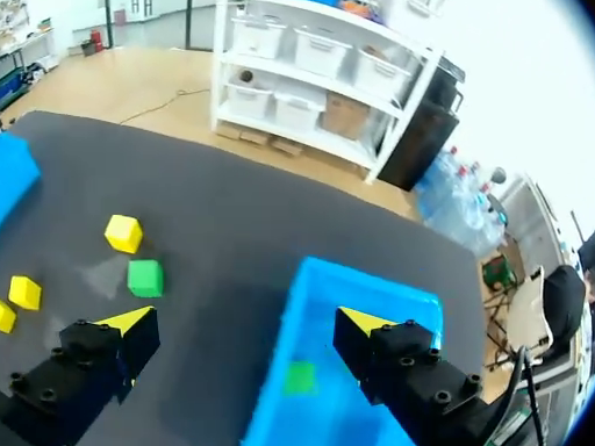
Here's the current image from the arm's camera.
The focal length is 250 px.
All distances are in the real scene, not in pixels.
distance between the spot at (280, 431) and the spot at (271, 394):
82 millimeters
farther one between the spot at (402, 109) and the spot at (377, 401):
the spot at (402, 109)
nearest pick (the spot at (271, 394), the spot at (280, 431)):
the spot at (271, 394)
